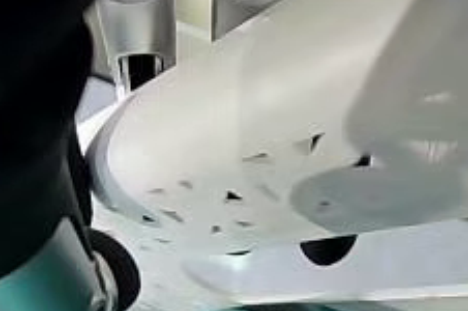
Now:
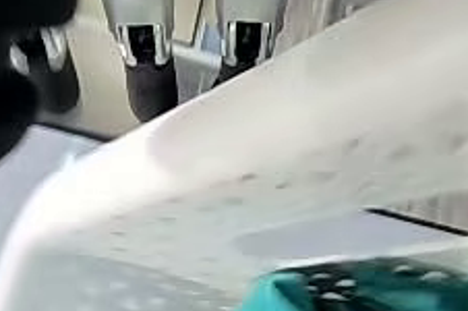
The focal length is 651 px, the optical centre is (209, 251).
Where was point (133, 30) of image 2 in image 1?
on the gripper
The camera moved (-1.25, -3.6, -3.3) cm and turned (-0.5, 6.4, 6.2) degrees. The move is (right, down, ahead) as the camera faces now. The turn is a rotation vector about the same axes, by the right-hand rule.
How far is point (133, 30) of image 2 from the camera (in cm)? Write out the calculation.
In image 1: it moves with the camera, so can't triangulate
Depth ≈ 15.2 cm
